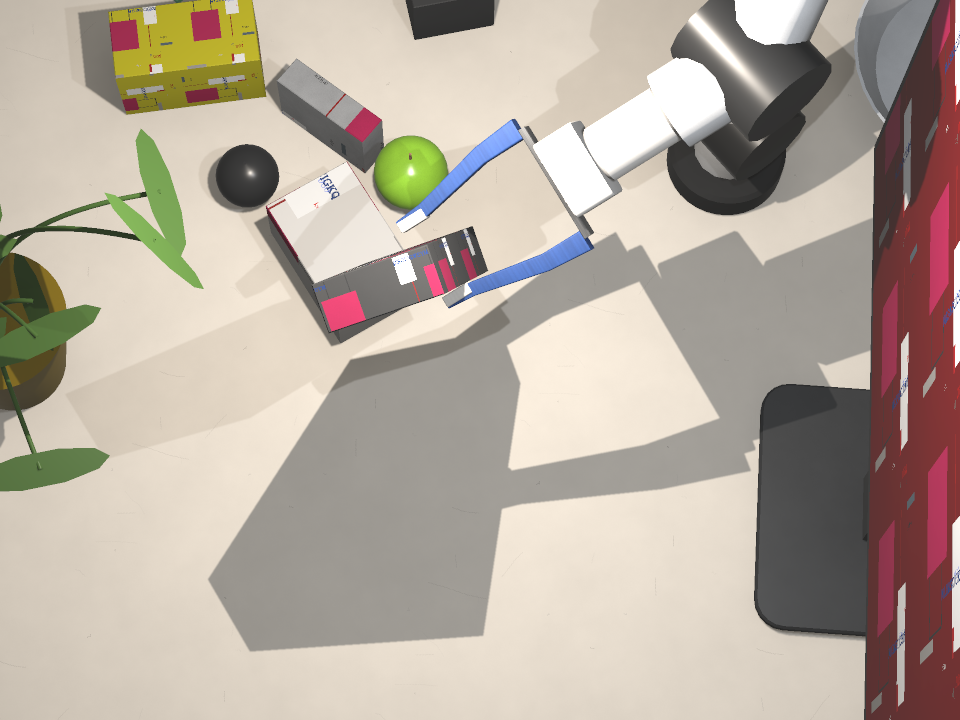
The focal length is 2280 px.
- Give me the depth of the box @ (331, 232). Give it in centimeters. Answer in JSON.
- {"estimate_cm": 199}
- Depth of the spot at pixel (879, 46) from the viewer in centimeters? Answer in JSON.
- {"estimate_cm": 212}
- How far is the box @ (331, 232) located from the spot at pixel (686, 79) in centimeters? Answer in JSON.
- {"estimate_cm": 45}
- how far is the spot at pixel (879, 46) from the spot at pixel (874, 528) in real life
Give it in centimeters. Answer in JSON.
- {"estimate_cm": 51}
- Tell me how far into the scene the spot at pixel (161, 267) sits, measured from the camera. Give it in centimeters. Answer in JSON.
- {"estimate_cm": 205}
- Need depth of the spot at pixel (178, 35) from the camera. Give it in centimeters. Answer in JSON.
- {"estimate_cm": 204}
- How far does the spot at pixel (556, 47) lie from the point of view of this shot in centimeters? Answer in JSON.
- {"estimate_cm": 212}
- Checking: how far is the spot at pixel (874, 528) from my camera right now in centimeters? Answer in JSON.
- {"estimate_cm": 184}
